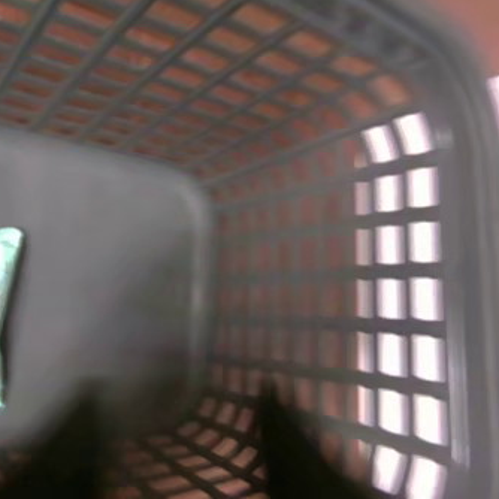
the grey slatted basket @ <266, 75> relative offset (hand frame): right: 0.05 m; up: 0.03 m; forward: 0.23 m
